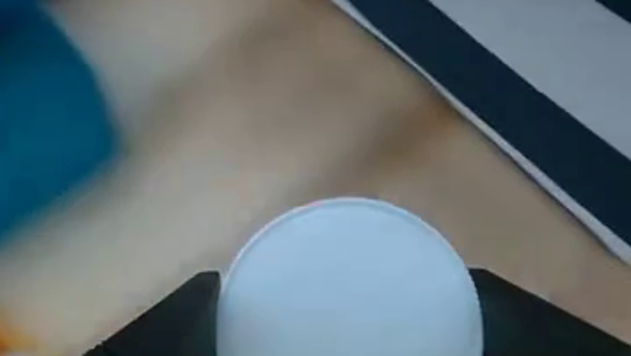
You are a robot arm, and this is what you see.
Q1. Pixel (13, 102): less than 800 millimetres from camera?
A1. Yes

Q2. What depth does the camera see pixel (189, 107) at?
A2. Approximately 329 millimetres

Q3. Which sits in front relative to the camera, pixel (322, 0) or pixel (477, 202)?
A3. Pixel (477, 202)

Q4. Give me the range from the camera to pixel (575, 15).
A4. Approximately 174 millimetres

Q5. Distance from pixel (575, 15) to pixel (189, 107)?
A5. Approximately 215 millimetres

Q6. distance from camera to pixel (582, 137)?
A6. Approximately 227 millimetres

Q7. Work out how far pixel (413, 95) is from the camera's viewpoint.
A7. Approximately 330 millimetres

